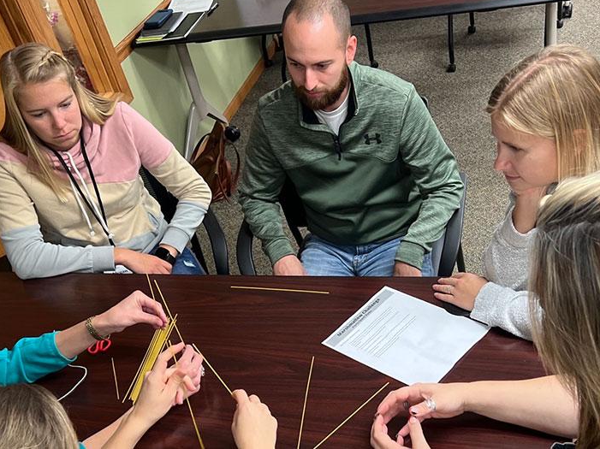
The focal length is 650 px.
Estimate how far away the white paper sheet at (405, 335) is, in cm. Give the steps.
Opposite edges: (321, 342), (488, 328)
Actual size: about 33.6 cm
Size in the image = sqrt((488 - 321)^2 + (342 - 328)^2) = 168 px
Distance = focal length * actual size / size in the image = 650 * 33.6 / 168 = 130.0 cm
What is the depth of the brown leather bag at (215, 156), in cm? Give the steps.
Opposite edges: (227, 124), (212, 202)
Actual size: about 39.0 cm
Size in the image = sqrt((227 - 212)^2 + (202 - 124)^2) = 79 px
Distance = focal length * actual size / size in the image = 650 * 39.0 / 79 = 320.9 cm
